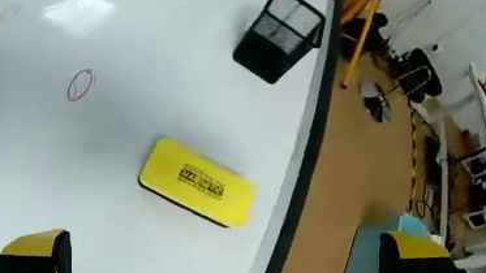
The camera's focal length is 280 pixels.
Considering only the vertical axis of the image, is the whiteboard at (8, 121) down or up from the yellow eraser?
A) down
B) up
=> B) up
In the photo, is the whiteboard at (8, 121) right or left of the yellow eraser?
A) left
B) right
=> A) left
